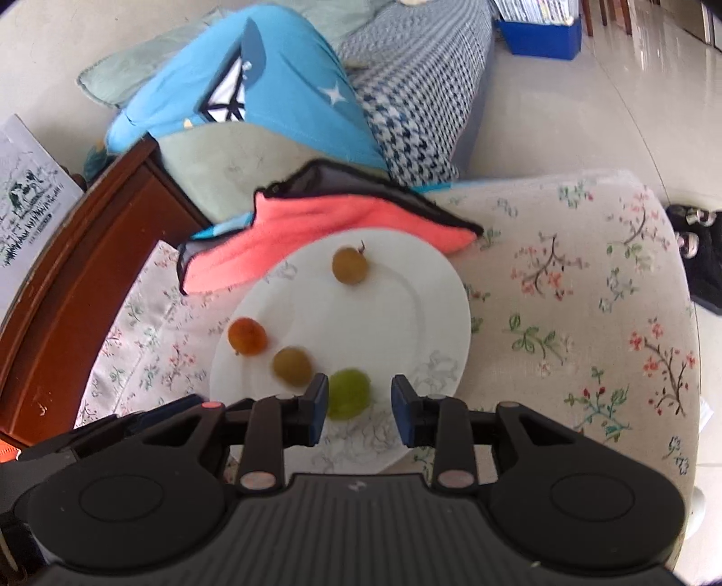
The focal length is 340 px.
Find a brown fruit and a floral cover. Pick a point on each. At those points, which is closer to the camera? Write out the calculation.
Brown fruit: at (292, 367), depth: about 22.0 cm
Floral cover: at (582, 326), depth: about 17.0 cm
Depths: 17.0 < 22.0
Closer: floral cover
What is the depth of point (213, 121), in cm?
32.1
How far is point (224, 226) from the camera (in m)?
0.448
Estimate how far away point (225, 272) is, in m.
0.337
